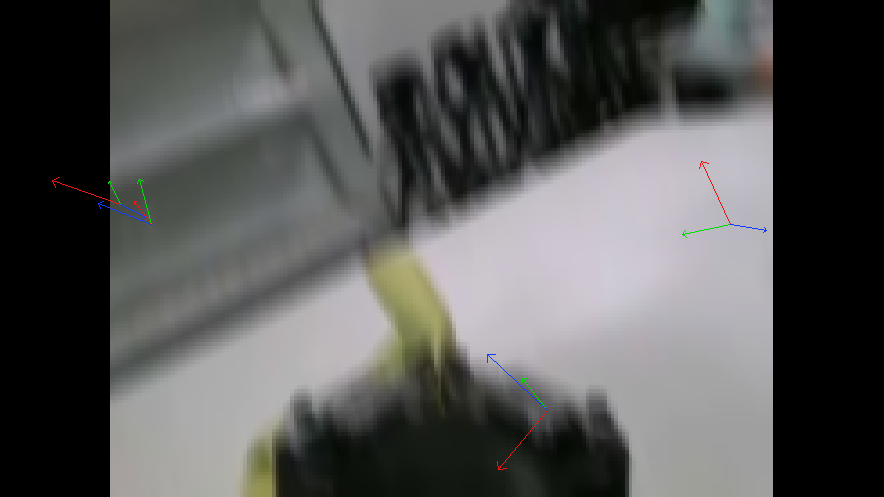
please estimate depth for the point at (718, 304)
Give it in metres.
It's roughly 0.36 metres from the lens.
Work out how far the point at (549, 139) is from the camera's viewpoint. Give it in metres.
Roughly 1.66 metres.
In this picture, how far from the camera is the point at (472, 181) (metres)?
That's 1.41 metres.
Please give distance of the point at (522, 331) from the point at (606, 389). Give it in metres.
The distance is about 0.11 metres.
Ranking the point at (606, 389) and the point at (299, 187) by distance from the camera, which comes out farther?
The point at (299, 187) is farther.
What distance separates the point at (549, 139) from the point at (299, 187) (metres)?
About 0.90 metres apart.
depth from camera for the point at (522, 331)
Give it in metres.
About 0.41 metres from the camera.
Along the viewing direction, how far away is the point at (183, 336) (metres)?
1.30 metres.
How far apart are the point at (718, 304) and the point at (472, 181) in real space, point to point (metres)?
Estimated: 1.08 metres.
